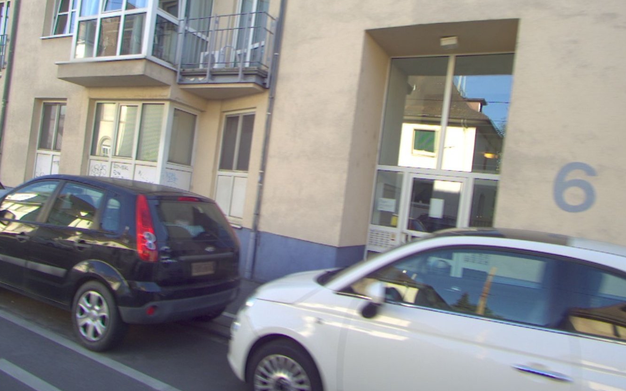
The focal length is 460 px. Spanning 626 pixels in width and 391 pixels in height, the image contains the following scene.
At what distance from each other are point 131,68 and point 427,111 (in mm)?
7434

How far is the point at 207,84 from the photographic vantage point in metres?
8.39

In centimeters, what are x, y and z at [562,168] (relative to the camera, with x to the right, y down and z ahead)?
(307, -33, 598)

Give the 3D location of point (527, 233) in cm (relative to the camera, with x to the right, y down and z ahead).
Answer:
(270, 46, 607)

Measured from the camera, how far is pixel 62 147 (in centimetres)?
1017

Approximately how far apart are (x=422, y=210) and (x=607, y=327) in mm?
10731

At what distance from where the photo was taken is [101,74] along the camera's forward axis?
8643 millimetres

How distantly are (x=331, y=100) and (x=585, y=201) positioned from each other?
12.2ft

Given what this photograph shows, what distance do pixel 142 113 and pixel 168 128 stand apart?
80 centimetres

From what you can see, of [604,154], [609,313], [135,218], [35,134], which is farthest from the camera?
[35,134]

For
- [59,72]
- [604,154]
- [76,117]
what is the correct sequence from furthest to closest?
1. [76,117]
2. [59,72]
3. [604,154]

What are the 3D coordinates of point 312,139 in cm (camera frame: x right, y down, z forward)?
(-2, -87, 759)

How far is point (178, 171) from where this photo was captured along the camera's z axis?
940 centimetres

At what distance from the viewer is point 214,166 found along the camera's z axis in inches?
377

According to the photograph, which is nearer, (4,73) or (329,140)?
(329,140)

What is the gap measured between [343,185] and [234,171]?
110 inches

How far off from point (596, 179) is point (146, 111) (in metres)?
7.77

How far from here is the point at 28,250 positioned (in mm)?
4358

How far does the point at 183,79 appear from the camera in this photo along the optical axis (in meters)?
8.77

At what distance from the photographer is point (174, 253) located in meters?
4.01

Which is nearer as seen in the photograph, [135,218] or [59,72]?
[135,218]

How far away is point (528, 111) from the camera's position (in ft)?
20.2

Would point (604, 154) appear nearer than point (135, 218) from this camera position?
No
